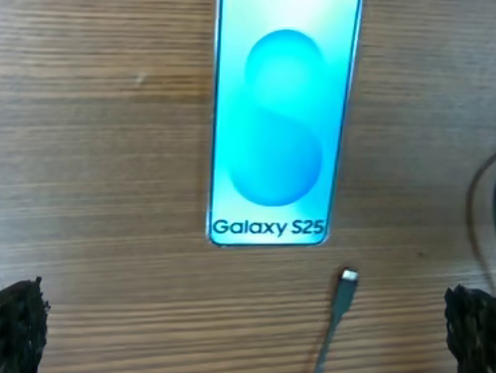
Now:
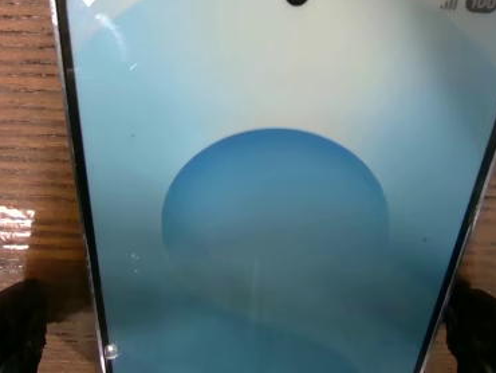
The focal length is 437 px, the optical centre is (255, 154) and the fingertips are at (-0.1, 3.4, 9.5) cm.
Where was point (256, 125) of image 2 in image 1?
[280, 28]
